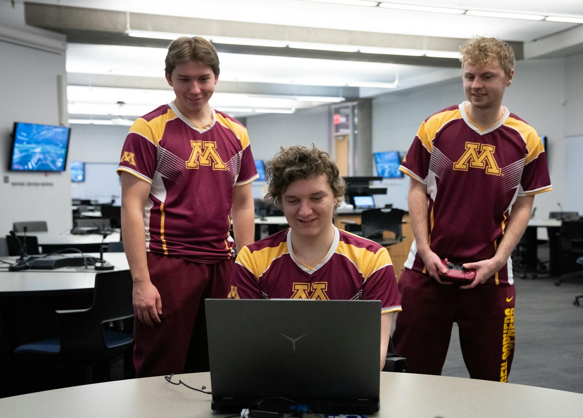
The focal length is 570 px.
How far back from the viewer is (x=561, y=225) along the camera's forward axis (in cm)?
714

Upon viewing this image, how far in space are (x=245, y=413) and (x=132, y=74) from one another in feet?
32.7

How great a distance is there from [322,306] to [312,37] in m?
8.29

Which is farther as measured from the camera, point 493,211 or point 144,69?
point 144,69

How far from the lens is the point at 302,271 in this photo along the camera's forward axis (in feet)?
5.29

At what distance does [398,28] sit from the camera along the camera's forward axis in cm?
905

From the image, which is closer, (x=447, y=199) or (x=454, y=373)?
(x=447, y=199)

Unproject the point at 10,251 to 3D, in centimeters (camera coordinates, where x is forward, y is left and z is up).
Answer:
(471, 233, -36)

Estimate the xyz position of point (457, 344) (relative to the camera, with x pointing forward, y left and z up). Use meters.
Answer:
(4.62, -1.35, -1.10)

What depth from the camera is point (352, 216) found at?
24.5 ft

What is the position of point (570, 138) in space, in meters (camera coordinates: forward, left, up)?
(9.97, -4.91, 1.23)

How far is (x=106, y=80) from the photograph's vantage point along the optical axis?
1255cm

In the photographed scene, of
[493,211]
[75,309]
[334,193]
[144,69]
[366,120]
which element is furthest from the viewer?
[366,120]

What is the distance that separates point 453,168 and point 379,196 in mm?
12728

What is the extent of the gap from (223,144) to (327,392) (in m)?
1.15

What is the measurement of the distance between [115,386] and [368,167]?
13.6m

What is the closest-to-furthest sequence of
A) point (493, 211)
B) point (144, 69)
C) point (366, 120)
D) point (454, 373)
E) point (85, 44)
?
point (493, 211) → point (454, 373) → point (85, 44) → point (144, 69) → point (366, 120)

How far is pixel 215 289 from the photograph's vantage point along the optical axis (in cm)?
204

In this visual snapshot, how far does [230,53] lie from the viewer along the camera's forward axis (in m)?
9.10

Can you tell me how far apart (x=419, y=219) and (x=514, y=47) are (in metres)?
8.88

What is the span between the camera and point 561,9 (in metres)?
8.11

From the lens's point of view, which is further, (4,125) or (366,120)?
(366,120)

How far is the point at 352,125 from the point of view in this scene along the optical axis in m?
15.1
